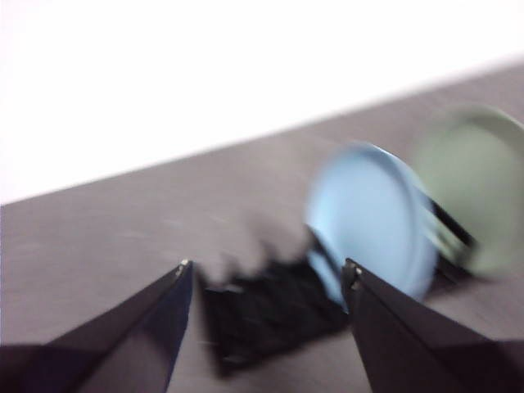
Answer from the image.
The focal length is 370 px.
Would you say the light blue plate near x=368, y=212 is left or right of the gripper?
right
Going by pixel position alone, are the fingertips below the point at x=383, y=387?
no
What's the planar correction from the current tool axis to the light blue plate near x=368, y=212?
12.9 cm right, 11.4 cm down
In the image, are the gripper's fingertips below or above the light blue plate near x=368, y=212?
below
